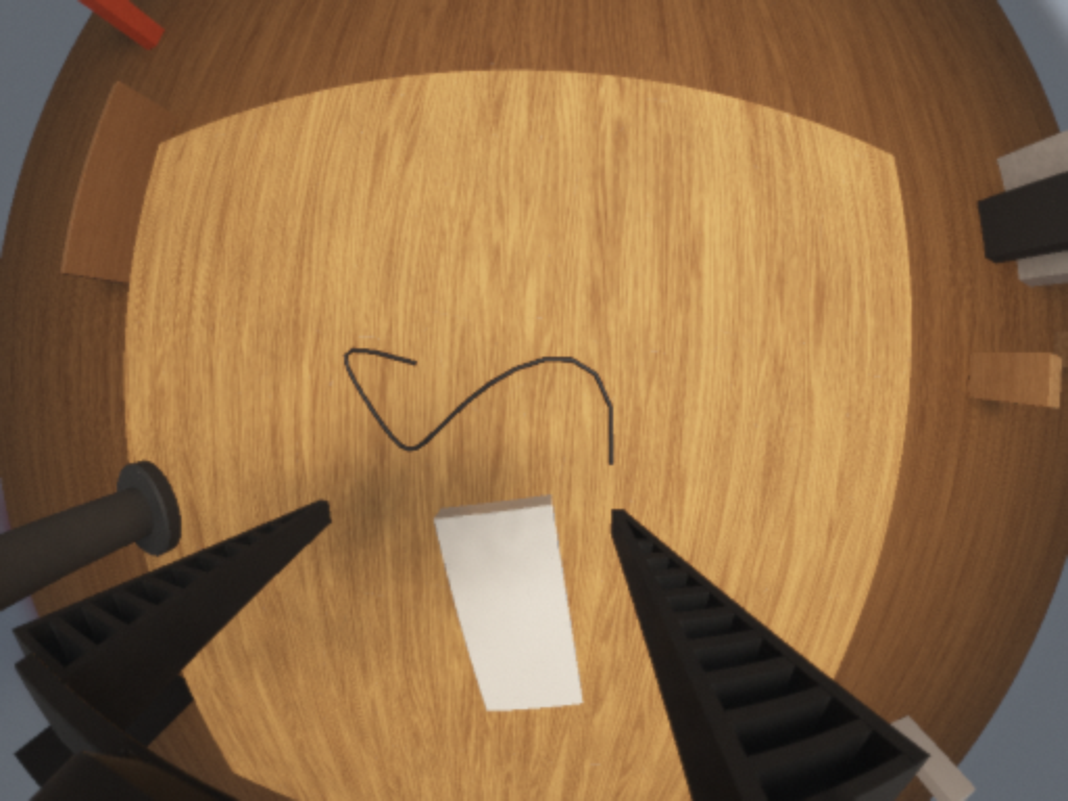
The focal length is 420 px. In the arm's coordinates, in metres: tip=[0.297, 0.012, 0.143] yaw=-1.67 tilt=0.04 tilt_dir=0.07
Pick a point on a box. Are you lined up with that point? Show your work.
Box: at (512, 601)
Where the gripper would land: (500, 449)
Offset right in the picture ~ 0.009 m
Offset up in the picture ~ -0.096 m
Picture right, in the arm's axes = (cos(yaw), sin(yaw)) = (cos(-1.67), sin(-1.67)) = (-0.099, -0.995)
Picture up, in the arm's axes = (-sin(yaw), cos(yaw)) = (0.995, -0.099)
Move = offset right * picture right + offset up * picture up = 0.009 * (-0.099, -0.995) + (-0.096) * (0.995, -0.099) = (-0.096, 0.001) m
Target = tip + move = (0.297, 0.012) + (-0.096, 0.001) = (0.201, 0.013) m
Length of the move = sqrt((-0.096)**2 + 0.001**2) = 0.096 m
Lined up (within 0.02 m)? 0.096 >= 0.02, so no
